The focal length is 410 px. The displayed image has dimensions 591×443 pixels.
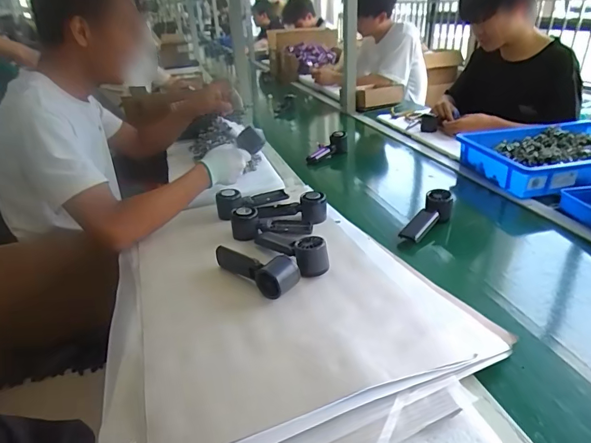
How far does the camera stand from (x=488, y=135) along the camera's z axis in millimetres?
1170

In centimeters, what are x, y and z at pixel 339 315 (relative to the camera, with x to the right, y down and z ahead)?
(6.5, 13.8, 60.5)

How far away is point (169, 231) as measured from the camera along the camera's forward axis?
88.6 cm

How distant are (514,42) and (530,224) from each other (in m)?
0.67

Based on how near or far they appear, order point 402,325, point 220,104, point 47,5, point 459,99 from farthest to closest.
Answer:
point 459,99 > point 220,104 > point 47,5 > point 402,325

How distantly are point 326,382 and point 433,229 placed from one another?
1.557 ft

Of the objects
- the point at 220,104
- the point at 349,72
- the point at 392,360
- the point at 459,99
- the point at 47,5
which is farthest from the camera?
the point at 349,72

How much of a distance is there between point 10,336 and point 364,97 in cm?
150.6

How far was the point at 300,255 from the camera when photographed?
70.7cm

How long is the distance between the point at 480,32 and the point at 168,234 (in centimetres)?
110.0

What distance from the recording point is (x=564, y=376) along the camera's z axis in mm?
511

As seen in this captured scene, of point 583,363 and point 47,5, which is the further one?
point 47,5

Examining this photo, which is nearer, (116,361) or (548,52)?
(116,361)

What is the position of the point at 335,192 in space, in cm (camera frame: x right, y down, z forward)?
(14.3, -10.3, 146.7)

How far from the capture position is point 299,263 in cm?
71.4

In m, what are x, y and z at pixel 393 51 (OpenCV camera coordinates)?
(0.502, -0.874, 2.114)

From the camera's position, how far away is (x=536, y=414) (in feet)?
1.56

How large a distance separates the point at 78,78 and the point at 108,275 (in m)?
0.57

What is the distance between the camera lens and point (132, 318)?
25.65 inches

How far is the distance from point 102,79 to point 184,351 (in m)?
0.78

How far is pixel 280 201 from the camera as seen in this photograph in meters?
0.96

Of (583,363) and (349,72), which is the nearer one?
(583,363)

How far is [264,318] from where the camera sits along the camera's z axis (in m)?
0.62
